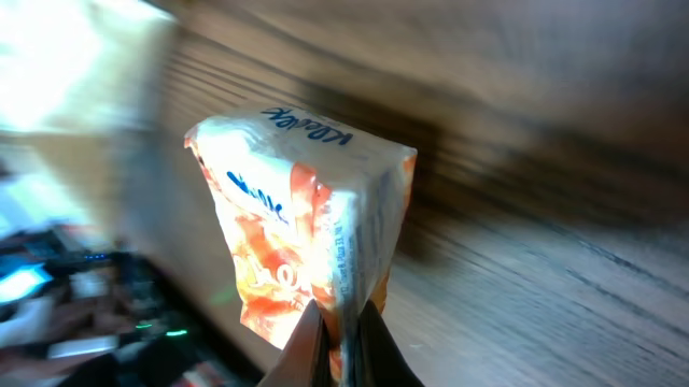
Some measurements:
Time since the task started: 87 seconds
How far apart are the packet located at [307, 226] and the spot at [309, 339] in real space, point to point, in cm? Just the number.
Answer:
2.3
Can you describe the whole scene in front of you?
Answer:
A white and orange packet with dark blue lettering is in front of my dark gripper, above a brown wood-grain surface. The left side of the view is a blurry background with bright areas, dark shapes and a few small green lights.
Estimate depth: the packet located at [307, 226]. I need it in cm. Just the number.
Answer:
7.5
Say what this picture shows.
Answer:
It shows a close view of a shiny white and orange packet at the tips of a dark gripper, with a wood-grain surface behind it.
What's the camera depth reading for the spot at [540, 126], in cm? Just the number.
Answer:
6.6
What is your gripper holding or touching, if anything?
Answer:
My gripper's dark fingertips are at the edge of a white and orange packet and seem to be gripping it.
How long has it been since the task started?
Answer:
87 seconds
